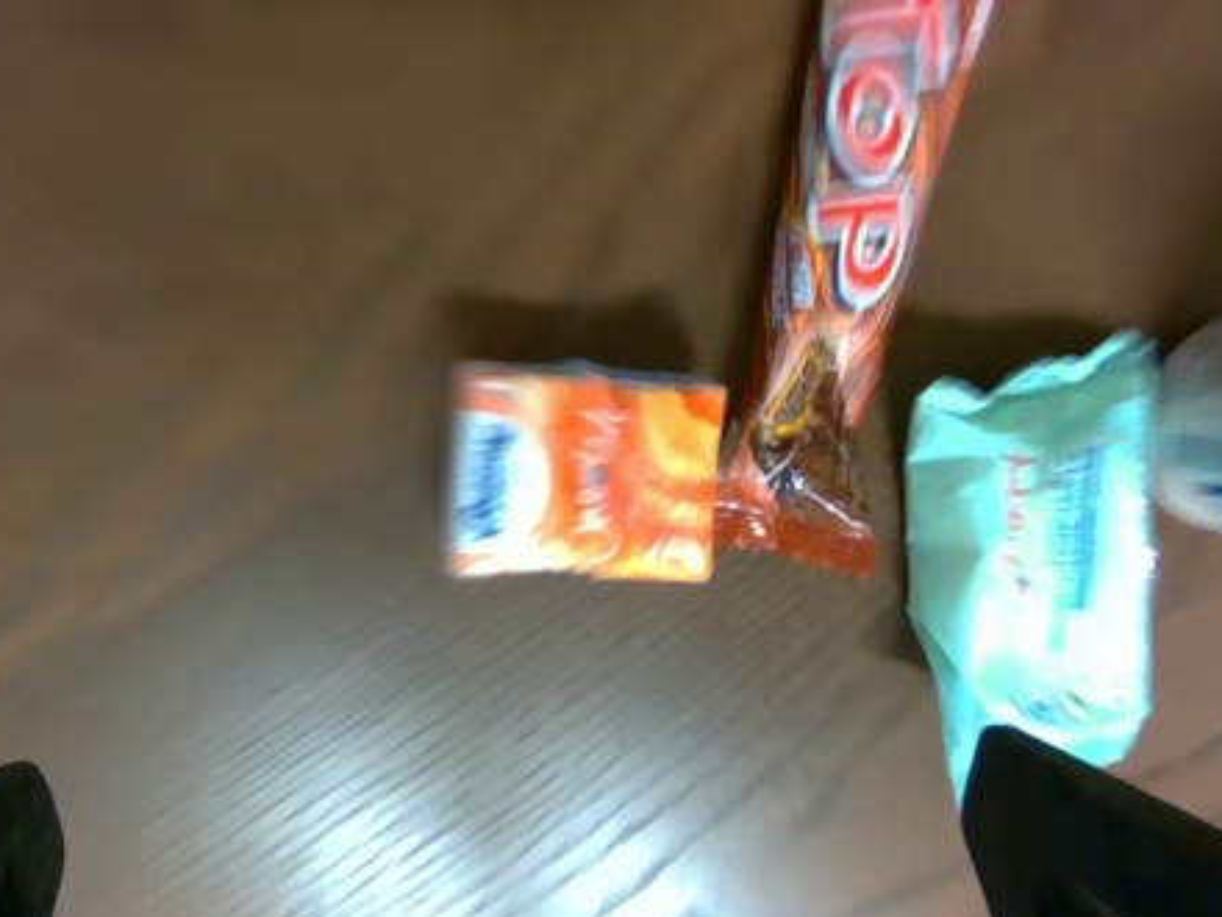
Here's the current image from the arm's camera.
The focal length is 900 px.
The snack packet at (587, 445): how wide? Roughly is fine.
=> It's about 7 cm across.
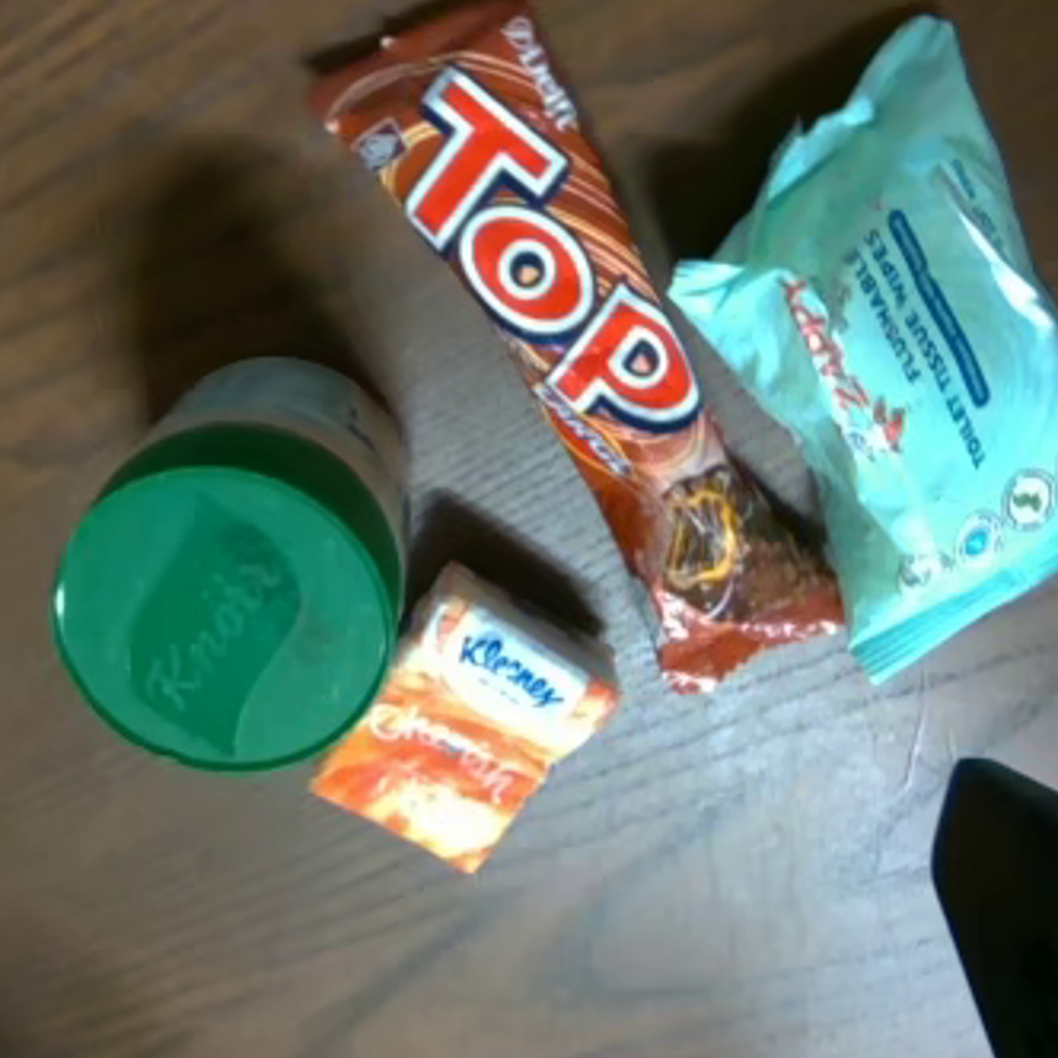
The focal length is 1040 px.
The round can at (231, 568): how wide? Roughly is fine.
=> It's about 6 cm across.
